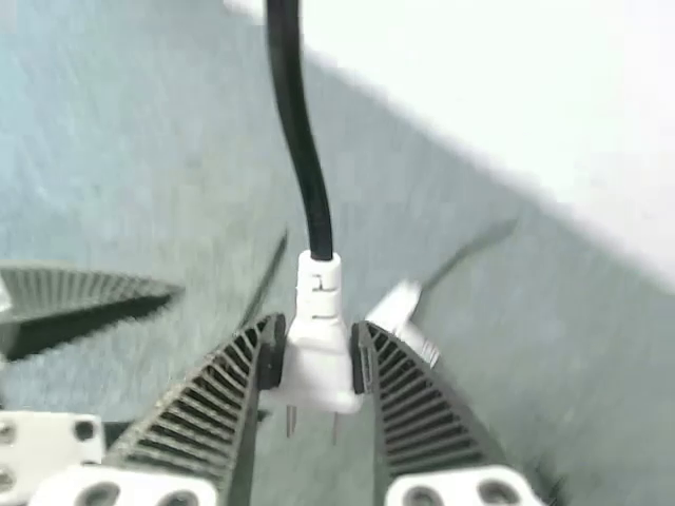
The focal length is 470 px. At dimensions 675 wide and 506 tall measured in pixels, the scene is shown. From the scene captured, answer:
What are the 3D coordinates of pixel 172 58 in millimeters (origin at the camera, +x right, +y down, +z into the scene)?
(-177, -197, 482)

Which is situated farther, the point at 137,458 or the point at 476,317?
the point at 476,317

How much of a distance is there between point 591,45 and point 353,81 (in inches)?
8.74

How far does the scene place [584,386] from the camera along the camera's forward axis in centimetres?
37.1

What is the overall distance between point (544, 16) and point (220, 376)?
362 mm

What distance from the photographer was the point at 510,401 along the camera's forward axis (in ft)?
1.189

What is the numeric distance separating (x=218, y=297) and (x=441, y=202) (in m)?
0.212

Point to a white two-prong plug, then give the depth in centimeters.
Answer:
[320, 364], 12.3 centimeters

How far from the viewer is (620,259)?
16.56 inches

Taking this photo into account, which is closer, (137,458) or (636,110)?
(137,458)

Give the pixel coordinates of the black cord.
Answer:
[297,137]

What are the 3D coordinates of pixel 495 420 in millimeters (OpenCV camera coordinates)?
(109, 124, 355)

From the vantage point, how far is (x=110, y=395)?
34.3 centimetres

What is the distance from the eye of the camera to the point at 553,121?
1.327ft

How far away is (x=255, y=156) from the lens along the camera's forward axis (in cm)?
44.0

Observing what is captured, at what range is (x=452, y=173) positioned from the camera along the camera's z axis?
447 mm

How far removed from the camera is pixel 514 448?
34.8 centimetres

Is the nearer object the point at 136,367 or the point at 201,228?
the point at 136,367

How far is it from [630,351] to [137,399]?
38.2 centimetres

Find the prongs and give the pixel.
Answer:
(291, 421)
